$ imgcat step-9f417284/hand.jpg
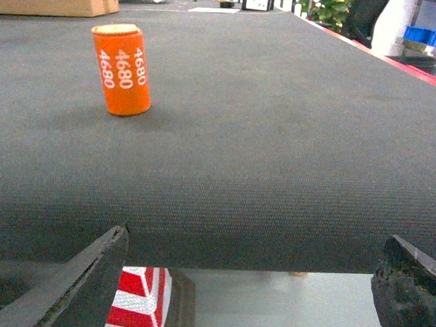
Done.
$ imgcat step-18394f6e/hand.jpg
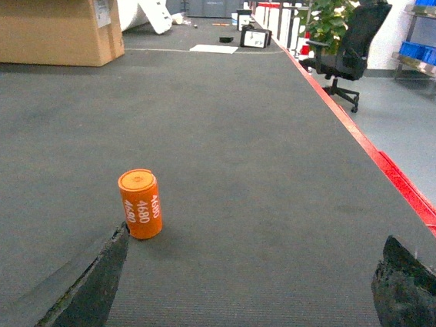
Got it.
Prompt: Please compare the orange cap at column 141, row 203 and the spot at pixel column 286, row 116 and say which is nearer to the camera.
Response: That would be the orange cap at column 141, row 203.

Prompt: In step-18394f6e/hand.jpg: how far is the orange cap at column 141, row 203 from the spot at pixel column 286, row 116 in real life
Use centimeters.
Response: approx 53.1 cm

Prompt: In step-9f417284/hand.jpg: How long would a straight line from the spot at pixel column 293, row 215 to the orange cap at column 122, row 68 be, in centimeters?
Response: ~20.6 cm

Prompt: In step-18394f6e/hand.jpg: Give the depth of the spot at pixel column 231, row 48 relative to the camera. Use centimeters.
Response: I'd say 153.0 cm.

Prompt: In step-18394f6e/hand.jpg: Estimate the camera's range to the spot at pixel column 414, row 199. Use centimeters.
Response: That's 49.7 cm.

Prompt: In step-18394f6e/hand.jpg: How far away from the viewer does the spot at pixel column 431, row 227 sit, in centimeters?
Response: Somewhere near 44.2 cm.

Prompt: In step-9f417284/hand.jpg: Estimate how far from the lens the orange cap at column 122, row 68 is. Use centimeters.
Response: Close to 29.2 cm.

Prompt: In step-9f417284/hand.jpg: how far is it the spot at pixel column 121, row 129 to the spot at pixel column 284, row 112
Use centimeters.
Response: Just about 17.3 cm.

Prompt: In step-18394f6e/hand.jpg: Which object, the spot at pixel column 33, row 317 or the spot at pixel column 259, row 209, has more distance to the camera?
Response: The spot at pixel column 259, row 209 is the more distant one.

